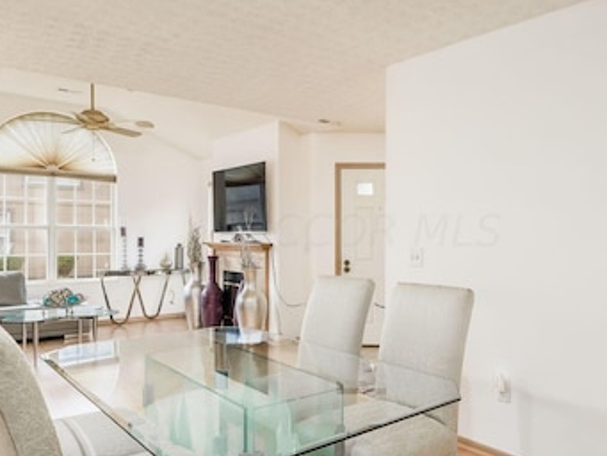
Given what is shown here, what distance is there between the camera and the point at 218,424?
1.89 m

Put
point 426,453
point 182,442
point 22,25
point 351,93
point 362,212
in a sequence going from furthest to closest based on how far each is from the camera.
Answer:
point 362,212
point 351,93
point 22,25
point 426,453
point 182,442

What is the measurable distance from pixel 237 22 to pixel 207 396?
6.03 feet

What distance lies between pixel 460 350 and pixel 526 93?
1.37 m

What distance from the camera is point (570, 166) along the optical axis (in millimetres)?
2448

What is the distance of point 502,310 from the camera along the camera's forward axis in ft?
9.04

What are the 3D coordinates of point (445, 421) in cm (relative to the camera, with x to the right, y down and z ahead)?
(58, 79, 214)

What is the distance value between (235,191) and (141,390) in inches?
182

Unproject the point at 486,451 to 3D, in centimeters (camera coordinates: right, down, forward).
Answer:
(100, 122, 283)

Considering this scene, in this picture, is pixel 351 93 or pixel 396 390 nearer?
pixel 396 390

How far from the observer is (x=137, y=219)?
26.8ft

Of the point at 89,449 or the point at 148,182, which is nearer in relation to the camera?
the point at 89,449

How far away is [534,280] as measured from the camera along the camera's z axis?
2599 mm

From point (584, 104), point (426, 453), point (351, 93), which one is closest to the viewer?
point (426, 453)

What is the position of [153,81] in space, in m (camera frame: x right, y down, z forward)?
(-1.01, -1.02, 3.99)

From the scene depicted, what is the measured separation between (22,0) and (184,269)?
583cm

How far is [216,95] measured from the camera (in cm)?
436

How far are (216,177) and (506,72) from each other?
505 cm

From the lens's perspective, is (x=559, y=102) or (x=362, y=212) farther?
(x=362, y=212)

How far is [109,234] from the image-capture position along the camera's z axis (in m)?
8.13

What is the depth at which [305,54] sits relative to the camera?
10.9ft

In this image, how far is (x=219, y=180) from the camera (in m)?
7.21

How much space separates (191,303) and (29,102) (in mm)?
3256
